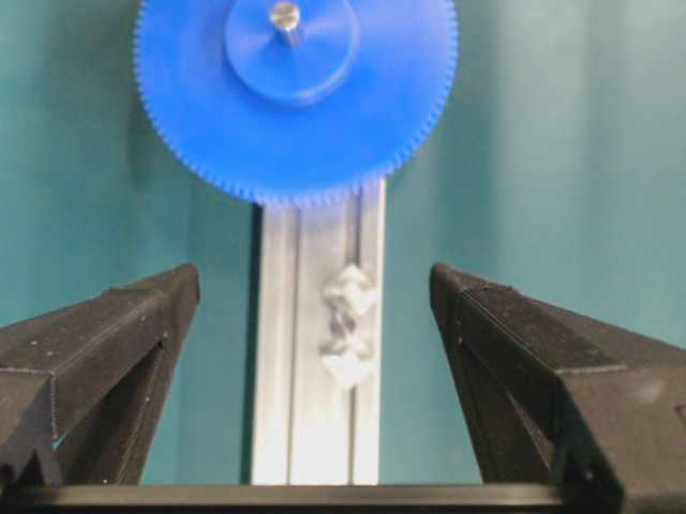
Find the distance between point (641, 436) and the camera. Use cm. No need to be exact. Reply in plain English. Roughly 9 cm from the viewpoint.
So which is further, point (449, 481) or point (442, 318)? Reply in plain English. It would be point (449, 481).
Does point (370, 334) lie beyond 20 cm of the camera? yep
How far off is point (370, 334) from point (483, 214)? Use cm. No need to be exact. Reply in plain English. 9 cm
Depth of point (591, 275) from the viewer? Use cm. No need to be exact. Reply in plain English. Looks like 34 cm.
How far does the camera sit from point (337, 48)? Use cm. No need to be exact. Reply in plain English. It's 31 cm away.
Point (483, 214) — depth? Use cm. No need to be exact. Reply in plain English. 35 cm, roughly.
